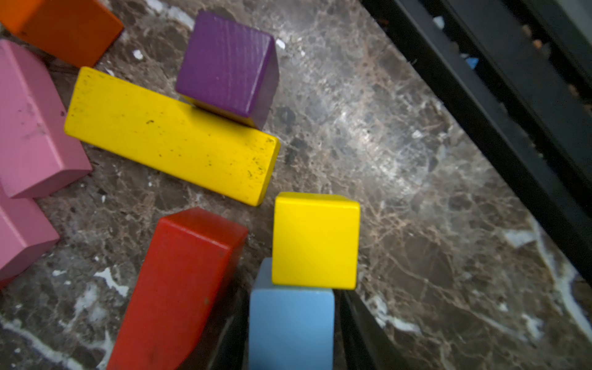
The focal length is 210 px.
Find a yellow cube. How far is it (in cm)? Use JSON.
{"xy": [316, 240], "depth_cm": 7.3}
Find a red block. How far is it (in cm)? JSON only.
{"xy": [179, 288], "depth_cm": 7.5}
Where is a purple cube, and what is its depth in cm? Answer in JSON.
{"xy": [228, 64], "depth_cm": 7.4}
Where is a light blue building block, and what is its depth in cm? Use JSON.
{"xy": [291, 327], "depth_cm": 7.2}
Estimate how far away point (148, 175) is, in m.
0.104
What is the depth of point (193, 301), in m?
0.075
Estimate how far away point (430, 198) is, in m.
0.102
